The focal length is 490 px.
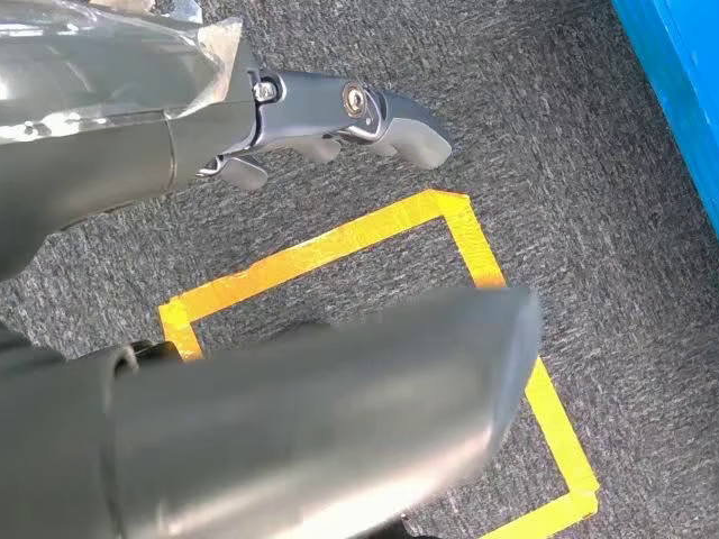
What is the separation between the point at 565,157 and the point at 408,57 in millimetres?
212

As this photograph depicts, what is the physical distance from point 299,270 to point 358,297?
2.82 inches

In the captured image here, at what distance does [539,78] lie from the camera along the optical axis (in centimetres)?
56.3

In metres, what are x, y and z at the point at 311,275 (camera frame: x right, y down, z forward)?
(-0.053, 0.007, 0.528)

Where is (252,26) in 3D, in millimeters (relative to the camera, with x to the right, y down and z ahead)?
(-119, -268, 523)

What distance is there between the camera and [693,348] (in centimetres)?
58.4

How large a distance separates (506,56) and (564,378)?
0.373 m

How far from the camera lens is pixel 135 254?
1.648 feet

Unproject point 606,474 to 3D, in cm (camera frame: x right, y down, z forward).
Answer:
(28.0, 23.4, 56.8)

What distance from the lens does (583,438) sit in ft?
1.854

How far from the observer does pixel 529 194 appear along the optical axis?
22.06 inches

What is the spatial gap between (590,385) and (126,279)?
529mm

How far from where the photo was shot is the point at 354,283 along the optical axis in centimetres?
53.4

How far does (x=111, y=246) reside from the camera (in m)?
0.499

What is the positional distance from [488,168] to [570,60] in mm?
161

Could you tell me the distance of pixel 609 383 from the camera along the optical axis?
22.43 inches

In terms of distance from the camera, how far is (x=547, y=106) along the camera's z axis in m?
0.564

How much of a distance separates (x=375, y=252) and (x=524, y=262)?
0.556ft
